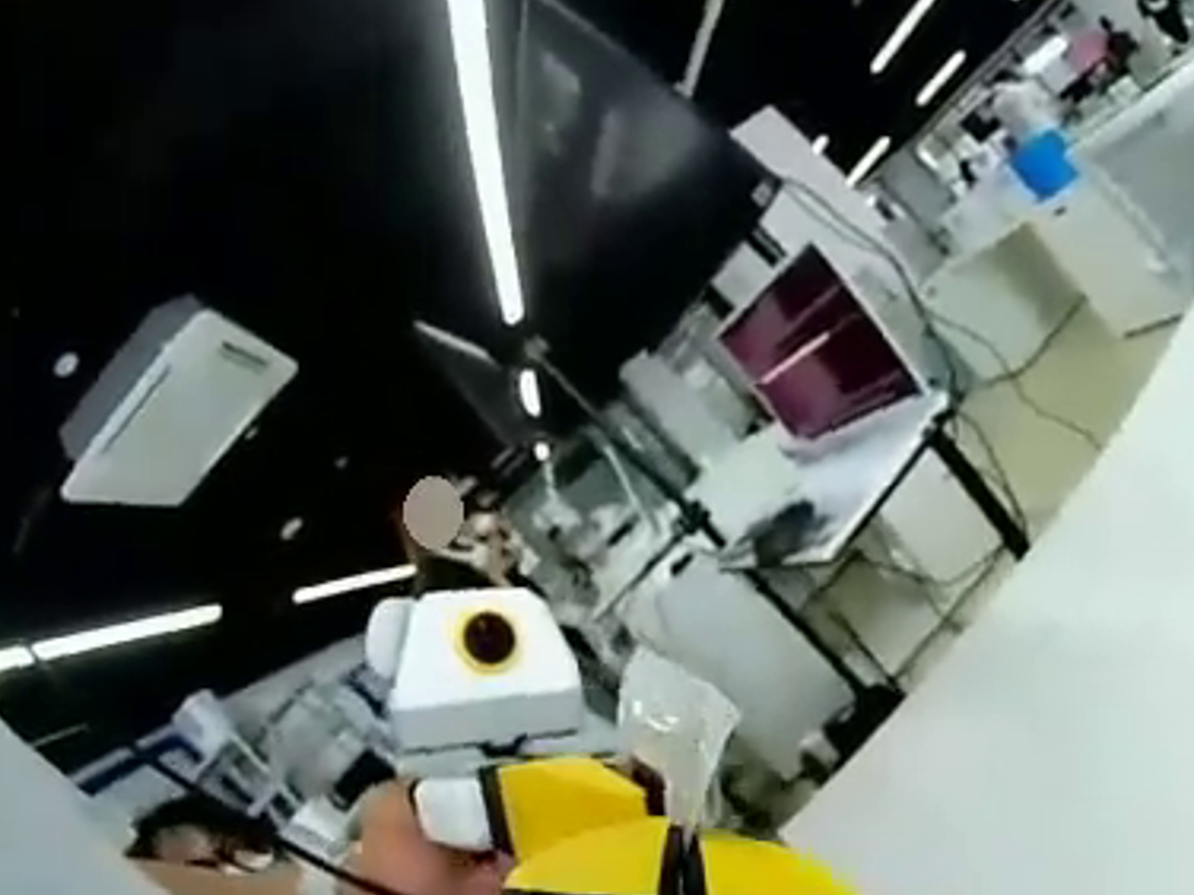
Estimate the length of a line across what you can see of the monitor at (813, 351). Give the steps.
Actual size ~ 20.9 cm
Endpoints: (766, 288), (863, 418)
Apparent size = sqrt((863 - 766)**2 + (418 - 288)**2) = 162 px
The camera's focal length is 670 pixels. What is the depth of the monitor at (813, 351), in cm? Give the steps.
Depth = focal length * actual size / apparent size = 670 * 20.9 / 162 = 86.4 cm
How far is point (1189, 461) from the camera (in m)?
0.453
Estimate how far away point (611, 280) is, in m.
1.015
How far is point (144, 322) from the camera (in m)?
1.833
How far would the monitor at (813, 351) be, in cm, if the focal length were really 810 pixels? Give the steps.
Depth = focal length * actual size / apparent size = 810 * 20.9 / 162 = 104.5 cm
